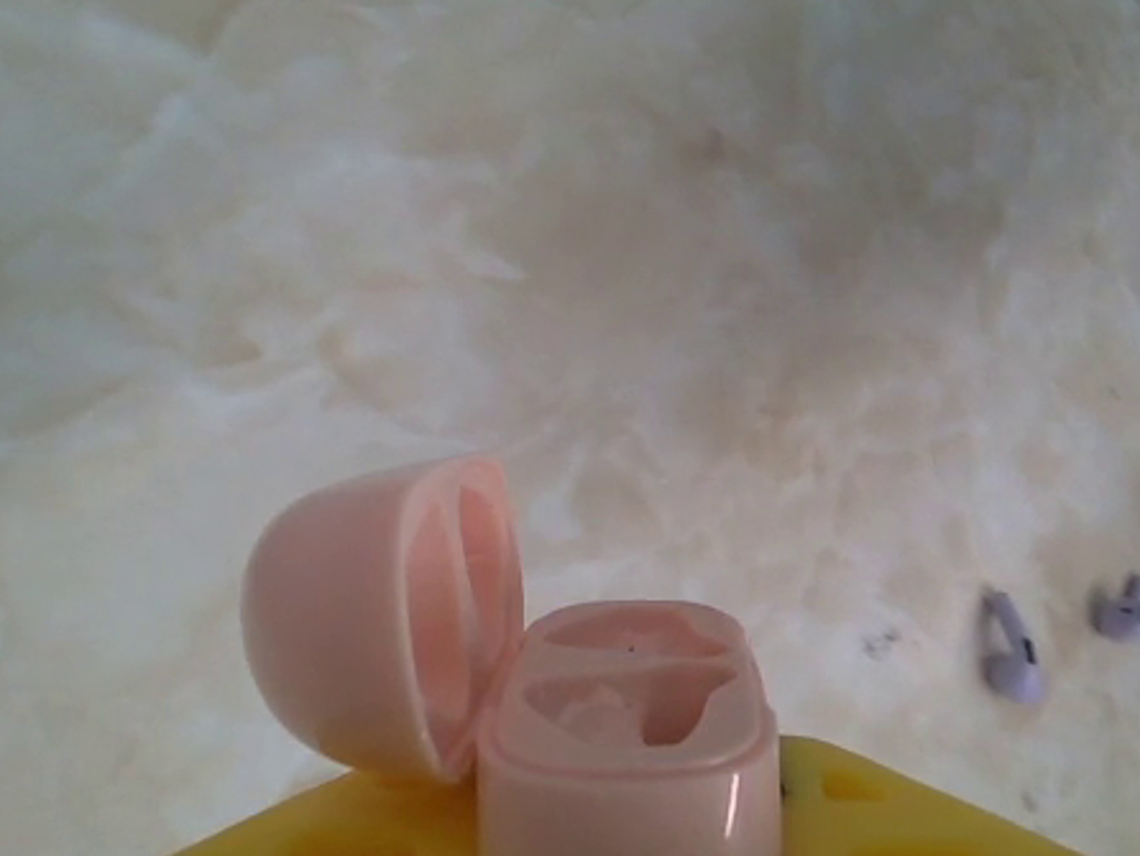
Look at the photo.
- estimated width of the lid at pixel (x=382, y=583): 0.021 m
